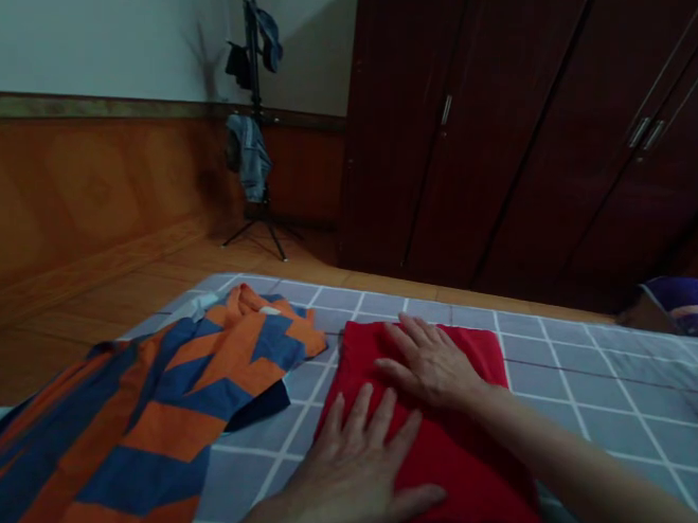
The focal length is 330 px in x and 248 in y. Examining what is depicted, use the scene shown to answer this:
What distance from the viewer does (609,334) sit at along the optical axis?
472 millimetres

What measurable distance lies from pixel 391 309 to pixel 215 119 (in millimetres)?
1944

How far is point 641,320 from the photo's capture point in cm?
92.9

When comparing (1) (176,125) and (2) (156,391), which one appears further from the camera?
(1) (176,125)

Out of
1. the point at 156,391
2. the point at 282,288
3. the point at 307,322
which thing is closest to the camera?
the point at 156,391

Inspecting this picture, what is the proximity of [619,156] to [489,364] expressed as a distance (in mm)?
1255

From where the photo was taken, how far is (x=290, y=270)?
1.81m

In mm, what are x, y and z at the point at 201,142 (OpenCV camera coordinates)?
(-764, -838, 1858)

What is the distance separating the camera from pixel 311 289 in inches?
22.48

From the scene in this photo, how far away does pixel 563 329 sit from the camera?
486 mm

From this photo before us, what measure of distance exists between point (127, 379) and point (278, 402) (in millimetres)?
149

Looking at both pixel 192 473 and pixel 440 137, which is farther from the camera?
pixel 440 137

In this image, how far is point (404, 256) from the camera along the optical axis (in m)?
1.66

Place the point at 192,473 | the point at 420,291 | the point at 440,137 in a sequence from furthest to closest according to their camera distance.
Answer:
1. the point at 420,291
2. the point at 440,137
3. the point at 192,473

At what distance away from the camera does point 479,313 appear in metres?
0.52

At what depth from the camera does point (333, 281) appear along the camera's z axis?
169.9cm

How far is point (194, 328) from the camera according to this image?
409 mm

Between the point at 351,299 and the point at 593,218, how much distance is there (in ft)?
4.04

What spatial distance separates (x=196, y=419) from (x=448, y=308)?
14.36 inches

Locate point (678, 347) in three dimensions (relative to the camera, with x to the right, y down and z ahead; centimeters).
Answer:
(50.6, 17.8, 44.3)

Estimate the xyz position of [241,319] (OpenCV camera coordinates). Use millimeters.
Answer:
(-126, 92, 434)

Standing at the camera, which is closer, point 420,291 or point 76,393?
point 76,393

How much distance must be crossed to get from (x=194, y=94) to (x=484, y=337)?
1.94 metres
